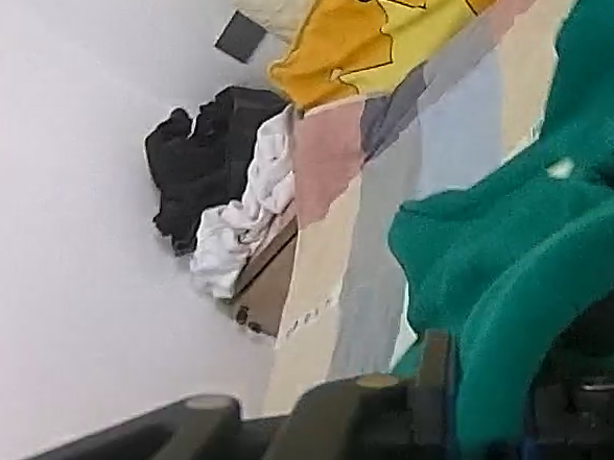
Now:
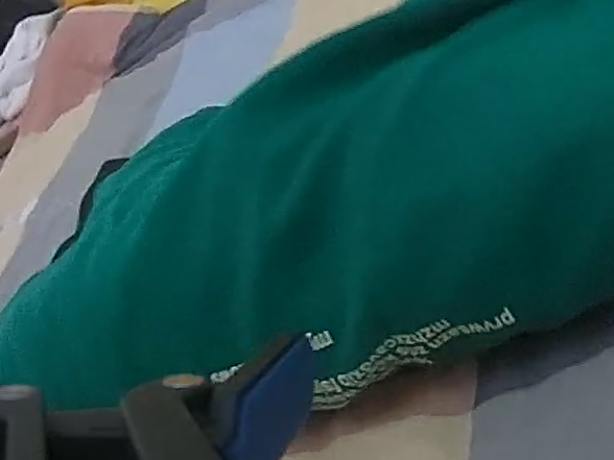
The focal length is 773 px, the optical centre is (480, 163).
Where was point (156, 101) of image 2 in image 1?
[414, 174]
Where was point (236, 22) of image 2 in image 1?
[457, 92]
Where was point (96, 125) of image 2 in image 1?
[368, 205]
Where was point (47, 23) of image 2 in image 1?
[284, 122]
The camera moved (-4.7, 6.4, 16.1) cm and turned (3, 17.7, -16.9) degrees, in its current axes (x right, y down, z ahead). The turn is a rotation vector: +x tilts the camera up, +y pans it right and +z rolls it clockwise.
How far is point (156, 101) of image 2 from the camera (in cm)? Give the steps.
Same point in image 1: (414, 174)
Lens distortion: too large to triangulate
Depth ≈ 77.1 cm
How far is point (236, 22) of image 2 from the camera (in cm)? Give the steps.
Same point in image 1: (457, 92)
Lens distortion: too large to triangulate
Depth ≈ 82.7 cm
